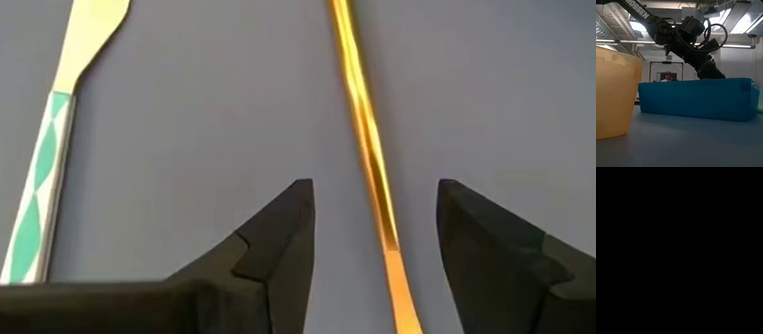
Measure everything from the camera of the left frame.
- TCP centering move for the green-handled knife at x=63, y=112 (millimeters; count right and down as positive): [-112, -6]
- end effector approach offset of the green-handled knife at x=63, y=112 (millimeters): 52
